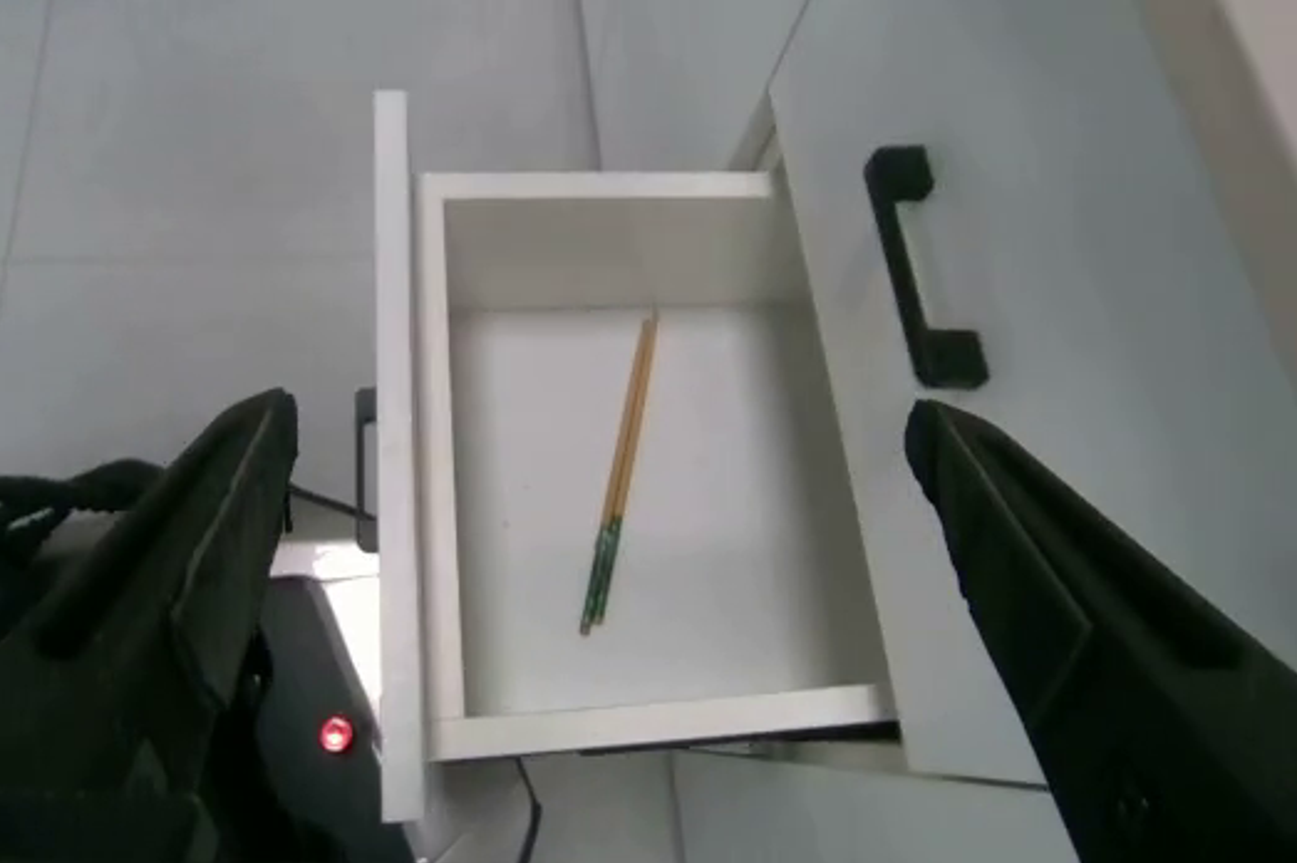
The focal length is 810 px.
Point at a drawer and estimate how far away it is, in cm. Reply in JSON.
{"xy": [531, 259], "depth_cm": 55.2}
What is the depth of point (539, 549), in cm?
54.9
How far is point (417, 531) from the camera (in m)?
0.40
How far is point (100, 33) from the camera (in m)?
1.12
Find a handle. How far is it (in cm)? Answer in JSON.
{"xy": [901, 182], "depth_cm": 30.7}
